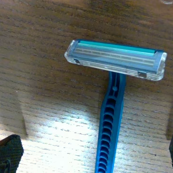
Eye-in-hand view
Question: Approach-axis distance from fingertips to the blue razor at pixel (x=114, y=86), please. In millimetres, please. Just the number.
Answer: 8

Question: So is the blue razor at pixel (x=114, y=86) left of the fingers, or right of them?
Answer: right

